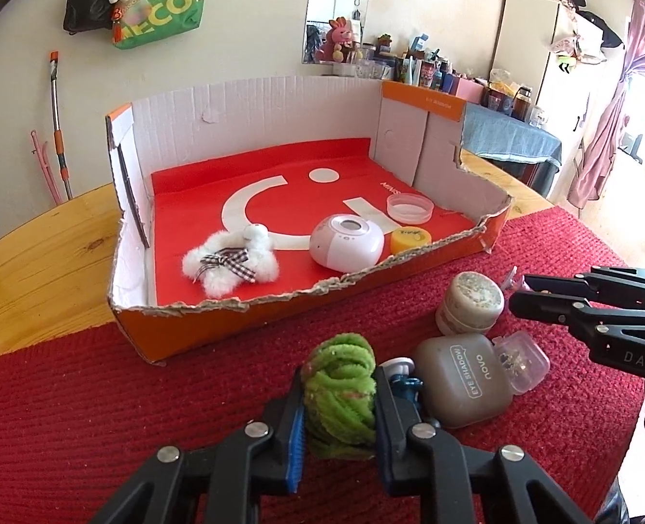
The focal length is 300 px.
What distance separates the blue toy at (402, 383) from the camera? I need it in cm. From the lens, the blue toy at (402, 383) is about 11.4 centimetres away.
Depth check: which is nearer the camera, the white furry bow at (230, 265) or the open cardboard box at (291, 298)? In the depth comparison of the white furry bow at (230, 265) and the open cardboard box at (291, 298), the closer one is the open cardboard box.
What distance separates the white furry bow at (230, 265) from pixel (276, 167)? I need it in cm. Pixel (276, 167) lies at a distance from the white furry bow at (230, 265) of about 18.4 centimetres.
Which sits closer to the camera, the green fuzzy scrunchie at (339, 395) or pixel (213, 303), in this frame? When the green fuzzy scrunchie at (339, 395) and pixel (213, 303) are compared by distance to the camera, the closer is the green fuzzy scrunchie at (339, 395).
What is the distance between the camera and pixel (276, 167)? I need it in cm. As far as I can tell, pixel (276, 167) is 31.4 centimetres from the camera.
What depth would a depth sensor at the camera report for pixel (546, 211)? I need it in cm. Pixel (546, 211) has a depth from the camera of 33.4 centimetres.
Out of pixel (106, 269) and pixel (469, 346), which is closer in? Of pixel (469, 346) and pixel (106, 269), the one nearer the lens is pixel (469, 346).
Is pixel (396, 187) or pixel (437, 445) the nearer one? Of pixel (396, 187) and pixel (437, 445), the shallower in depth is pixel (437, 445).
